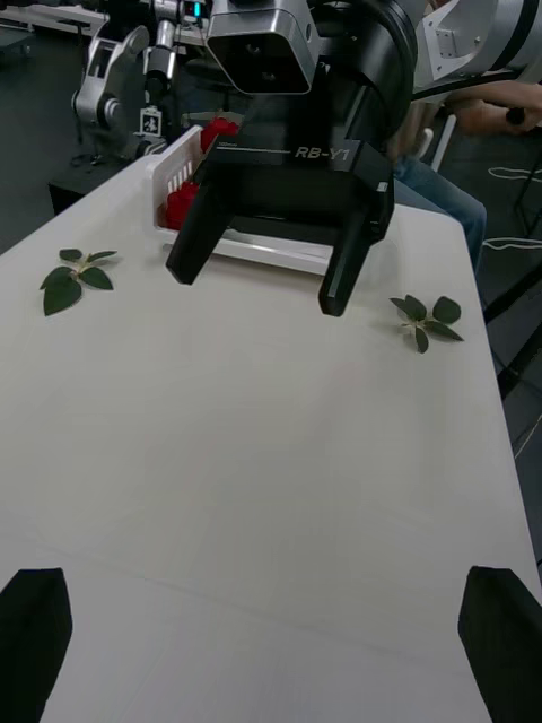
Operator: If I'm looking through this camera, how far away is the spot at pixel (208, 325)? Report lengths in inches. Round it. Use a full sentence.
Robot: The camera is separated from the spot at pixel (208, 325) by 23 inches.
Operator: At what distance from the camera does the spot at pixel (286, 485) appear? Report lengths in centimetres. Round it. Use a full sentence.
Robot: Relative to the camera, the spot at pixel (286, 485) sits at a depth of 43 centimetres.
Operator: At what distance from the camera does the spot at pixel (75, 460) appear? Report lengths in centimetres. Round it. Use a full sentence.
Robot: The spot at pixel (75, 460) has a depth from the camera of 42 centimetres.
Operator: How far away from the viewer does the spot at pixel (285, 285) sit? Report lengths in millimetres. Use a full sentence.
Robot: From the viewpoint of this photo, the spot at pixel (285, 285) is 683 millimetres away.
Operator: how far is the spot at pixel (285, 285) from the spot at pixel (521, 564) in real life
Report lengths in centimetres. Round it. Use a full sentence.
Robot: A string stretched from the spot at pixel (521, 564) to the spot at pixel (285, 285) would measure 46 centimetres.
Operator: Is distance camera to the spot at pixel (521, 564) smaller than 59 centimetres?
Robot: Yes
